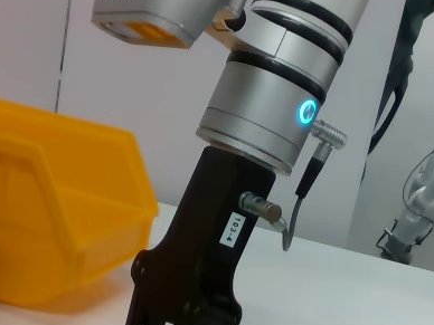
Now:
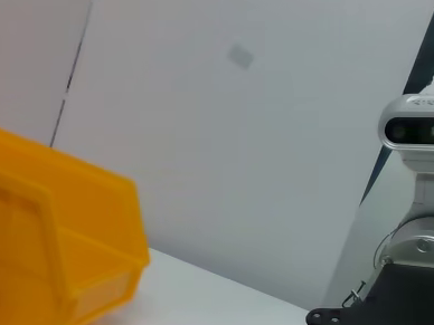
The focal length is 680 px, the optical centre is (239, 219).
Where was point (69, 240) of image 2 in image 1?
[77, 200]
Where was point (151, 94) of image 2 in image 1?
[146, 48]
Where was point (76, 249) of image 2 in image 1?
[85, 208]
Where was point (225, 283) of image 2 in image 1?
hidden
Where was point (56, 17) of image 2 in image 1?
out of view
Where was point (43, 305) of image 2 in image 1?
[52, 262]
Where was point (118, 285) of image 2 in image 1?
[128, 237]
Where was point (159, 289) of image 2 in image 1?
hidden
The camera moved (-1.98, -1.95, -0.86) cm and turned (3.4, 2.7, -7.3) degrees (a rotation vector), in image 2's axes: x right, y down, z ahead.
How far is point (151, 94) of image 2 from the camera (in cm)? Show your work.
Match in image 1: (146, 48)
Lens distortion: small
Corrected for the turn = (146, 48) rotated by (-3.4, -2.7, 7.3) degrees = (135, 77)
Disparity in y = 77 - 94 = -17 px
Pixels from centre = 77 - 219 = -142 px
Depth = (focal length · move down - pixels from centre · move ahead) / disparity = (680 · (-1.95) - (-142) · (-0.86)) / (-17) = (-1326 - 122.12) / (-17) = -1448.12 / (-17) = 85.2 cm
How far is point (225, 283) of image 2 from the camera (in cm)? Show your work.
Match in image 1: hidden, so can't triangulate
Depth by eye ≈ 81.6 cm
